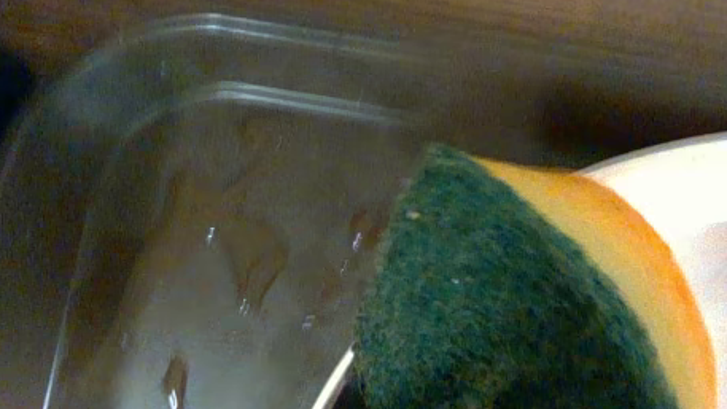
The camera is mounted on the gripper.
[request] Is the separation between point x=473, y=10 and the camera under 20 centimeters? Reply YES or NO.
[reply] YES.
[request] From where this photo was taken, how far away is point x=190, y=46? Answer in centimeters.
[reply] 11.6 centimeters.
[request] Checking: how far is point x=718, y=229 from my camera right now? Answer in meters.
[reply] 0.104 meters.
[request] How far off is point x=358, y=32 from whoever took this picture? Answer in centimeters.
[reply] 12.3 centimeters.
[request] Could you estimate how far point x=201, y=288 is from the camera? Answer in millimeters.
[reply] 125 millimeters.
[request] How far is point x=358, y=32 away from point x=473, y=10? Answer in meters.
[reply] 0.027 meters.
